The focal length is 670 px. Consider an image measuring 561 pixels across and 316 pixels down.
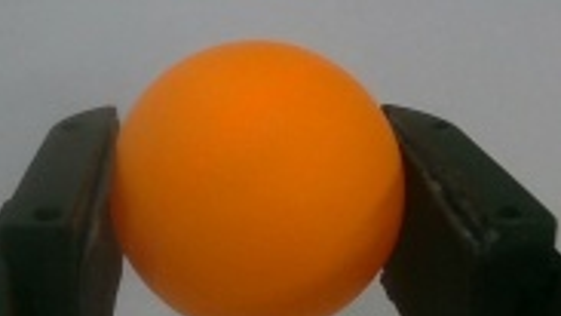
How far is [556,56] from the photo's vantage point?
0.269 meters

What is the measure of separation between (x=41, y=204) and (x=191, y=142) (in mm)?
20

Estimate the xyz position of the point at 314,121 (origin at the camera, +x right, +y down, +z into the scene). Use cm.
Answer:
(0.3, -0.4, 6.9)

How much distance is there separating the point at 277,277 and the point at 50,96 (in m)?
0.146

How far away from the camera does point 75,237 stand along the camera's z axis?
70 mm

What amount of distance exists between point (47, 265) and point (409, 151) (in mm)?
45

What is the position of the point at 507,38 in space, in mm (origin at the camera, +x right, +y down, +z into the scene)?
(85, -46, 267)

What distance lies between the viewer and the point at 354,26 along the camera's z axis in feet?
0.812

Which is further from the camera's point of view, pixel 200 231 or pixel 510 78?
pixel 510 78

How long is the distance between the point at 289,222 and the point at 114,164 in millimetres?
29

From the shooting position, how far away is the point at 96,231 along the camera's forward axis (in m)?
0.078

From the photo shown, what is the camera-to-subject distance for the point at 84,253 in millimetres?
72

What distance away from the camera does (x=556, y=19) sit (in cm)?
28.0

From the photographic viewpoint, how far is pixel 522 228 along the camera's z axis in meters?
0.072

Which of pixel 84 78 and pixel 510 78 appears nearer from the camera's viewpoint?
pixel 84 78

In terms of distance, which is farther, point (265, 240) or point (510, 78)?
point (510, 78)

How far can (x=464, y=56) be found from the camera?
256 millimetres

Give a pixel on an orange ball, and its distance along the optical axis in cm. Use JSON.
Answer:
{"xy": [259, 185], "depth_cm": 6.6}
